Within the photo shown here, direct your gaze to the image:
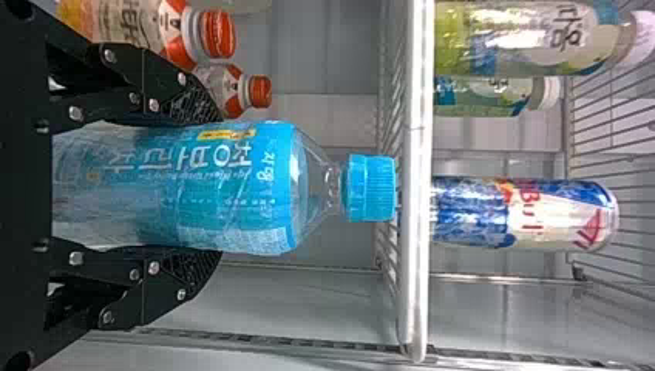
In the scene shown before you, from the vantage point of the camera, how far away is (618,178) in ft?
1.518

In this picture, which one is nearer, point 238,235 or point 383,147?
point 238,235

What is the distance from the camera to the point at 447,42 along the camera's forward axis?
0.247 metres

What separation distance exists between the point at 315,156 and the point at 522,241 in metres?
0.163

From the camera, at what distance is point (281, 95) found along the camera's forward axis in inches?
21.55

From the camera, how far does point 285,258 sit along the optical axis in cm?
52.9

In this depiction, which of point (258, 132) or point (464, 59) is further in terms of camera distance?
point (464, 59)

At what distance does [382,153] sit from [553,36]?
0.969ft

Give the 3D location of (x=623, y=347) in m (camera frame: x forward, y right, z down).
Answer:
(0.242, 0.211, 0.118)

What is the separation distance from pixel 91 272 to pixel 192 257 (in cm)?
5.0

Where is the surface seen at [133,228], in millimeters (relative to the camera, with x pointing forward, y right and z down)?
(151, -90, 20)

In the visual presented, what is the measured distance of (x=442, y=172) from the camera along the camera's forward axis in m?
0.532

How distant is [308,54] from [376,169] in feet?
1.489

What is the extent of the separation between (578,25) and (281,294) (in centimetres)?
34.9

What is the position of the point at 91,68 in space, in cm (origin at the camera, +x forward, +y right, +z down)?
(11.1, -8.1, -3.9)

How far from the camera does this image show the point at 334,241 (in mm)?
528

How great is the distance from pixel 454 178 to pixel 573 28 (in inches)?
5.40

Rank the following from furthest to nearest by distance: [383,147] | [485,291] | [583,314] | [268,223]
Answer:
1. [383,147]
2. [485,291]
3. [583,314]
4. [268,223]

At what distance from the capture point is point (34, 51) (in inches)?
3.26

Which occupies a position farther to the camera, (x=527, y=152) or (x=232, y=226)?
(x=527, y=152)

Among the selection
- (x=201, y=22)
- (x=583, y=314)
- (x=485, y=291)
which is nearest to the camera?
(x=201, y=22)

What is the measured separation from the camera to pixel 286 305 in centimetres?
32.2

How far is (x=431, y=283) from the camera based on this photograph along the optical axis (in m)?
0.459
